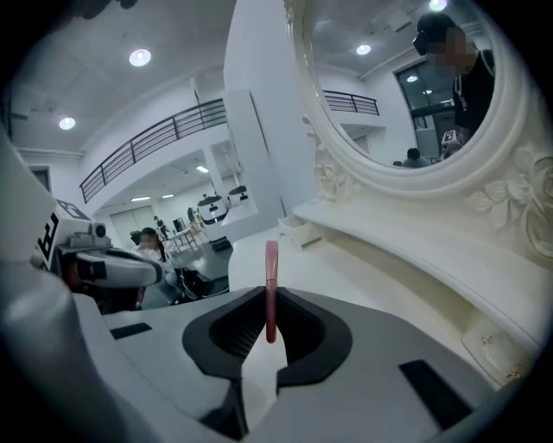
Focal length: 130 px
- Checking: how far is the spot at (209, 131) from my camera right now? No need to be exact. Don't use digits.
- two hundred sixty-four centimetres
- Checking: how far is the spot at (337, 259) from my camera right now? No need to be exact. Don't use digits.
- thirty-one centimetres
- Checking: how far is the spot at (209, 213) from my camera right now? No need to be exact. Don't use digits.
- two hundred thirty centimetres
- Checking: how far is the spot at (345, 220) from my camera right now? No need to be exact. Don't use digits.
- twenty-nine centimetres
